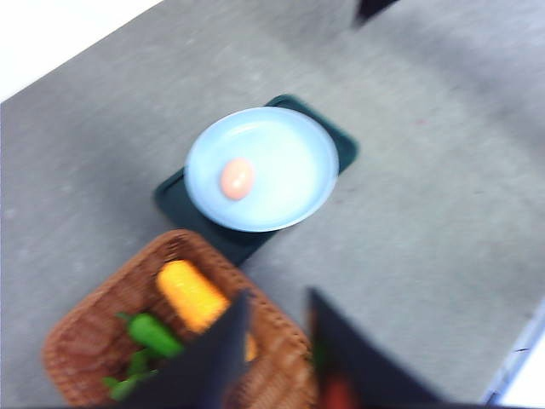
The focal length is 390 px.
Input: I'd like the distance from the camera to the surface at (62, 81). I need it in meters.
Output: around 0.669 m
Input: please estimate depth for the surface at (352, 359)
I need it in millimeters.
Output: around 78 mm
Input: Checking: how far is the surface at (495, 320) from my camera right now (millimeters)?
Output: around 445 mm
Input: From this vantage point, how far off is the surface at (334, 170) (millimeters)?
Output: around 526 mm
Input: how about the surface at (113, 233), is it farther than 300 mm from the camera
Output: yes
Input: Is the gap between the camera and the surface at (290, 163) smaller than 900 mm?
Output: yes
